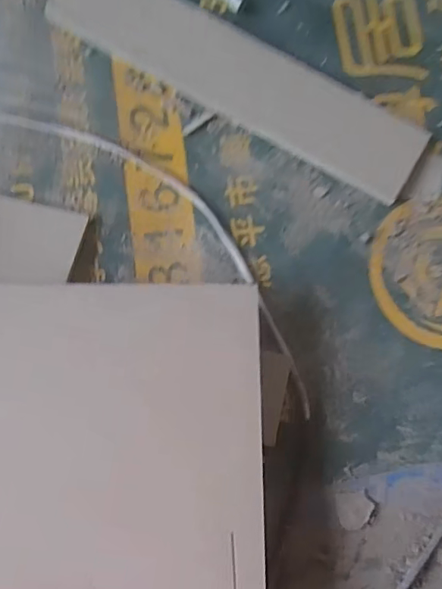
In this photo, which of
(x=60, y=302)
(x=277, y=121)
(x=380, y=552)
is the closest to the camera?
(x=380, y=552)

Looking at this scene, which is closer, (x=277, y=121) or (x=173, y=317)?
(x=173, y=317)

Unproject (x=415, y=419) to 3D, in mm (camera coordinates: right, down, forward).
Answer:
(195, 126, 510)

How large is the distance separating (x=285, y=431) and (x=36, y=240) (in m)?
0.319

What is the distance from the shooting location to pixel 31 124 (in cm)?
60.8

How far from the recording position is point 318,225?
1.872 ft

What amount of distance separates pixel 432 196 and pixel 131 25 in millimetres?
386

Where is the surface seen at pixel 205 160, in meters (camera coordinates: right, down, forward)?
(-0.016, -0.144, 0.596)

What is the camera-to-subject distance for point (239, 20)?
0.639m

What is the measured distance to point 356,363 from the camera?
530mm

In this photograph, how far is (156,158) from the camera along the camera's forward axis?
23.39 inches

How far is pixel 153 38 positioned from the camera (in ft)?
2.084

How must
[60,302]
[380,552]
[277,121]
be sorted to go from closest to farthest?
[380,552] < [60,302] < [277,121]

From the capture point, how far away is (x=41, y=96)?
0.618 meters

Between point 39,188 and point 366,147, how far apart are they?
0.355m

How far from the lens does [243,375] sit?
489 mm

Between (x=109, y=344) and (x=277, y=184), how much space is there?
24.6cm

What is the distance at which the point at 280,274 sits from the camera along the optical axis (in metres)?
0.557

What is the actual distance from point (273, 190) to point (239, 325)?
165 millimetres

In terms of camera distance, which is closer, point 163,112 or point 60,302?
point 60,302

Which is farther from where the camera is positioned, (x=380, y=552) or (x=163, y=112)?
(x=163, y=112)

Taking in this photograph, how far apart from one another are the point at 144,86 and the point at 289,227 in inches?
8.84

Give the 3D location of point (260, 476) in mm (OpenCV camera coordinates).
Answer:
(35, 163, 457)
